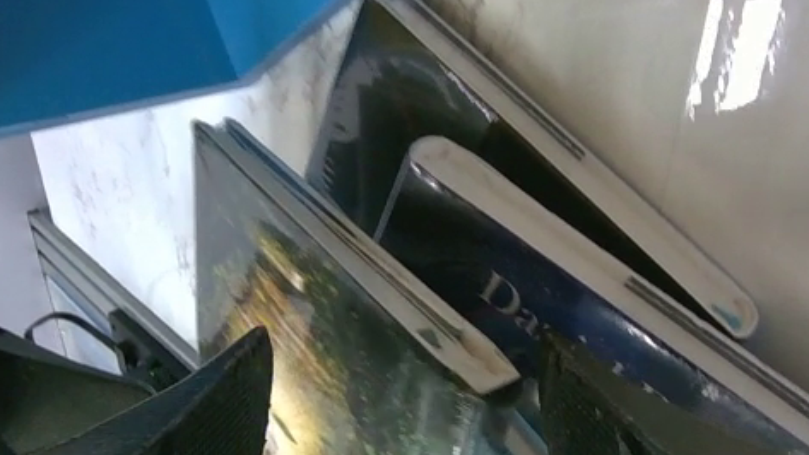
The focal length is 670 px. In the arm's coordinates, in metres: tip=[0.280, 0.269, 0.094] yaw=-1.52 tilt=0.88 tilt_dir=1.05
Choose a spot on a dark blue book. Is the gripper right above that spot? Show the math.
Dark blue book: pixel (510, 267)
Where the gripper would land: (402, 341)
Gap right in the picture ~ 0.001 m
Gap up in the picture ~ 0.006 m
Picture right, in the arm's axes = (cos(yaw), sin(yaw)) = (cos(-1.52), sin(-1.52)) = (0.051, -0.999)
Picture up, in the arm's axes = (-sin(yaw), cos(yaw)) = (0.999, 0.051)
Move = gap right * picture right + gap up * picture up = 0.001 * (0.051, -0.999) + 0.006 * (0.999, 0.051) = (0.006, -0.001) m
Goal = tip + move = (0.280, 0.269) + (0.006, -0.001) = (0.286, 0.268) m
Distance to move = sqrt(0.006**2 + (-0.001)**2) = 0.006 m
Lined up (within 0.02 m)? 0.006 < 0.02, so yes
